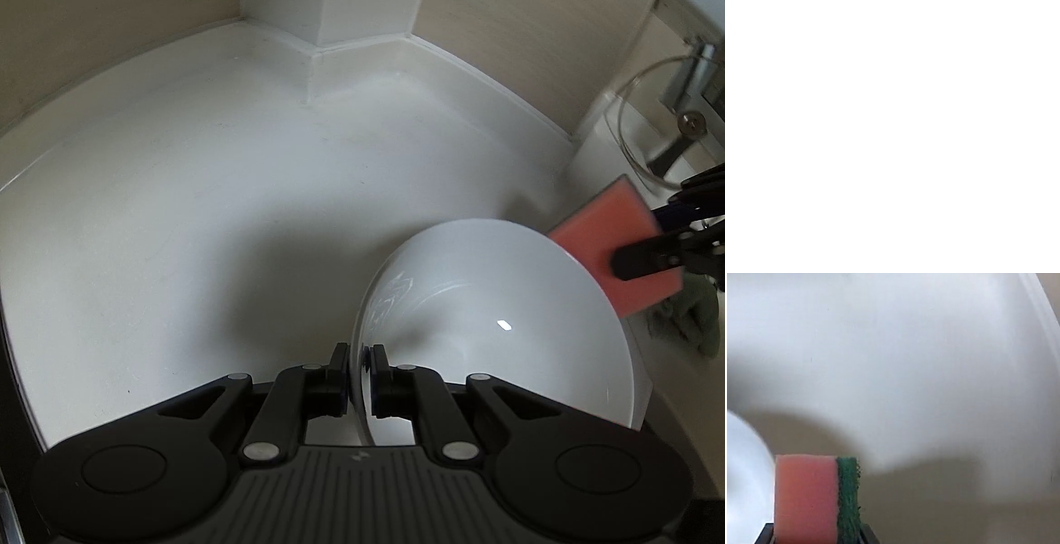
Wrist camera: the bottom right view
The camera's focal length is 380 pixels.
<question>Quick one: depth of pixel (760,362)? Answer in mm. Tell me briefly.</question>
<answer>From where the picture was taken, pixel (760,362) is about 312 millimetres away.</answer>
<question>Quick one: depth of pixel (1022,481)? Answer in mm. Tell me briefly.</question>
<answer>From where the picture was taken, pixel (1022,481) is about 276 millimetres away.</answer>
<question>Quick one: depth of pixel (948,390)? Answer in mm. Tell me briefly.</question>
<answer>From where the picture was taken, pixel (948,390) is about 308 millimetres away.</answer>
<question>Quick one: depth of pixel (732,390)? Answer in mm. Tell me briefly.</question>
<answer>From where the picture was taken, pixel (732,390) is about 298 millimetres away.</answer>
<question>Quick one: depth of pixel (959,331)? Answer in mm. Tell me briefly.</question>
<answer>From where the picture was taken, pixel (959,331) is about 337 millimetres away.</answer>
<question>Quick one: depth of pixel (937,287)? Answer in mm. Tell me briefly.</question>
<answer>From where the picture was taken, pixel (937,287) is about 361 millimetres away.</answer>
